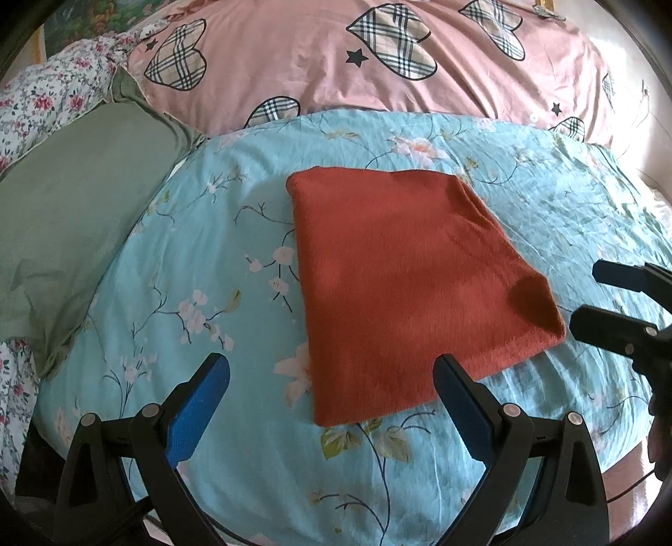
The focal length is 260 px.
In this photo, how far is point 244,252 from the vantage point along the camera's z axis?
0.305m

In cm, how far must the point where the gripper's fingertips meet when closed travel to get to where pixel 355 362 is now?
5.6

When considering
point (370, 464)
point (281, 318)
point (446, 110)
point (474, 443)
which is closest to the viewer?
point (474, 443)

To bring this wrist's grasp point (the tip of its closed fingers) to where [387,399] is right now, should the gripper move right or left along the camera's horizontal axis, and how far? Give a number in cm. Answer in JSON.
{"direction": "right", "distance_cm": 4.1}

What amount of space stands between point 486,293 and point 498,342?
4.7cm

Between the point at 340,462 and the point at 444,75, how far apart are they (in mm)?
672

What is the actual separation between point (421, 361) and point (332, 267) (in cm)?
10.7

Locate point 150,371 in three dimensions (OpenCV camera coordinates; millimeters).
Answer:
(-189, 94, 213)

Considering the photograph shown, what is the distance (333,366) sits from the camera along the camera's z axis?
7.03 inches

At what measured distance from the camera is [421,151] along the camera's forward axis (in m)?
0.407

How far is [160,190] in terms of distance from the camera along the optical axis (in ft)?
1.401

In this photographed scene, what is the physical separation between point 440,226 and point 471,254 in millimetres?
47

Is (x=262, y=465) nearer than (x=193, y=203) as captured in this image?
Yes

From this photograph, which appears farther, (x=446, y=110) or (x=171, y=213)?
(x=446, y=110)

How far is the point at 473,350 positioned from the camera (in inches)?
6.92

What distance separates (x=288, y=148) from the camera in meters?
0.433

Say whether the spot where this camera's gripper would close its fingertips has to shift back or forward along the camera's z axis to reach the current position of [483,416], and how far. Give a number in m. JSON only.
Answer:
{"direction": "back", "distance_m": 0.064}

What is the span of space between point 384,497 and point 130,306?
352mm

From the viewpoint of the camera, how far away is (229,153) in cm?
44.9

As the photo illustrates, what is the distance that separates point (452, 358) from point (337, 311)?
0.352 feet

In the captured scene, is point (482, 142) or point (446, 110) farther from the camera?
point (446, 110)

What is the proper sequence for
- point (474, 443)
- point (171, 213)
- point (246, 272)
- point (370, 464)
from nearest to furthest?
point (474, 443) < point (370, 464) < point (246, 272) < point (171, 213)

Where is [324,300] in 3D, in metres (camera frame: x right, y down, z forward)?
(-0.005, 0.014, 0.204)

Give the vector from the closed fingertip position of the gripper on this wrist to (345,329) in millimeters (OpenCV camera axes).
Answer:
(12, 0, 60)

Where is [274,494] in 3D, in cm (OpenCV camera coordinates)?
(-4.2, 16.0, 14.4)

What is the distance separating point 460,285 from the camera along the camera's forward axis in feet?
0.685

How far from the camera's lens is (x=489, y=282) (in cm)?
20.8
